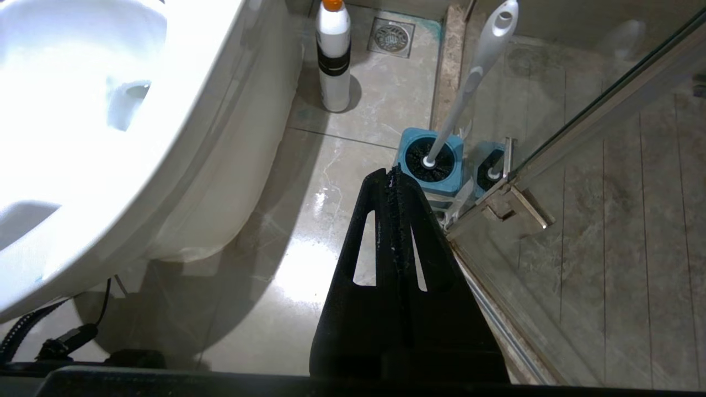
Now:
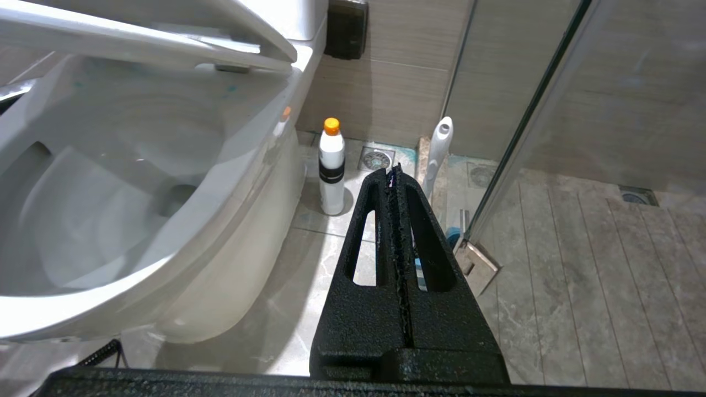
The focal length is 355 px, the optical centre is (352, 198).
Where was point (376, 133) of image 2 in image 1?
[392, 0]
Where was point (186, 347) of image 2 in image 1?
[180, 265]
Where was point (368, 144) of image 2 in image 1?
[381, 14]
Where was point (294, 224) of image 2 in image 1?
[290, 124]
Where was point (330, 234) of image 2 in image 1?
[333, 135]
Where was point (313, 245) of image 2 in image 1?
[313, 150]
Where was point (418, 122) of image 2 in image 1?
out of view
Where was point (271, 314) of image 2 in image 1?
[269, 231]
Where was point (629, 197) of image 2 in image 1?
[699, 90]
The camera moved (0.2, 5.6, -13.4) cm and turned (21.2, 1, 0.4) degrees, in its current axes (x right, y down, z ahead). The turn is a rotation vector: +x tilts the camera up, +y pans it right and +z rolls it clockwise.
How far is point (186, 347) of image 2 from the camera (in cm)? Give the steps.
Same point in image 1: (180, 265)
Lens distortion: small
Corrected for the turn = (180, 265) rotated by (-21.2, -1, -0.4) degrees = (145, 422)
Shift in y = 422 - 347 = 75 px
Pixels from centre = 422 - 198 = 224 px
Depth = (focal length · move down - pixels from centre · move ahead) / shift = (355 · 5.6 - 224 · (-13.4)) / 75 = (1988 - (-3001.6)) / 75 = 4989.6 / 75 = 66.5 cm
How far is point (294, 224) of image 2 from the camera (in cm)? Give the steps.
Same point in image 1: (290, 124)
Lens distortion: small
Corrected for the turn = (290, 124) rotated by (-21.2, -1, -0.4) degrees = (284, 257)
Shift in y = 257 - 224 = 33 px
Pixels from centre = 257 - 198 = 59 px
Depth = (focal length · move down - pixels from centre · move ahead) / shift = (355 · 5.6 - 59 · (-13.4)) / 33 = (1988 - (-790.6)) / 33 = 2778.6 / 33 = 84.2 cm
